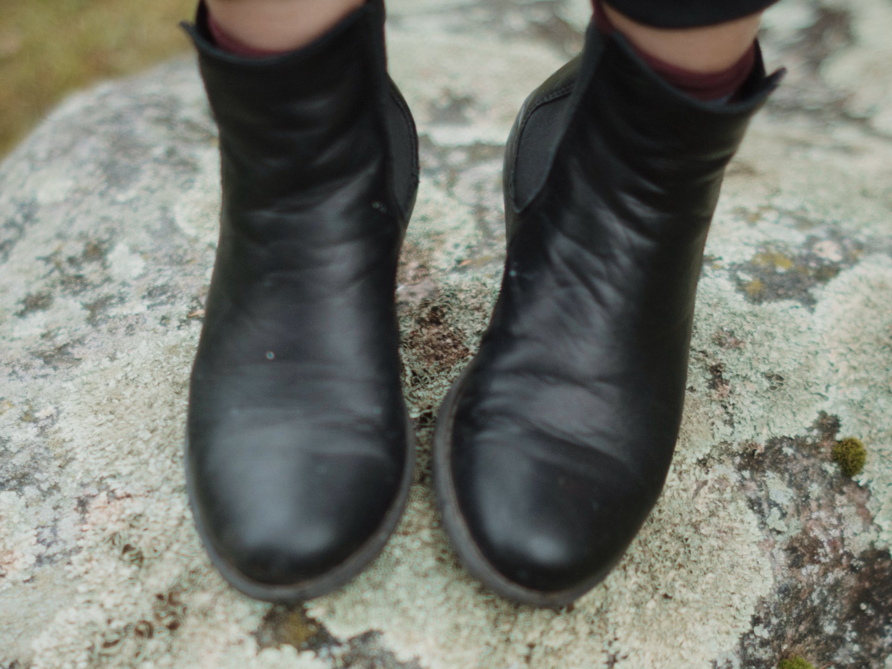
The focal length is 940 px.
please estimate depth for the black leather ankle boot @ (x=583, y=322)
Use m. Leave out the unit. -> 0.400
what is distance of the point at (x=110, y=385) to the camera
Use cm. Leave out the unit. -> 45.0
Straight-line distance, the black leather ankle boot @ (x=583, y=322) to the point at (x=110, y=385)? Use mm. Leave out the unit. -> 224
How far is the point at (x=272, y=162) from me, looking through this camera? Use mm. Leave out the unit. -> 374
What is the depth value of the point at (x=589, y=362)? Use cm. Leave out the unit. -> 39.6
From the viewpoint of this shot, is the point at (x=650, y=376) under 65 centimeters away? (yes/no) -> yes
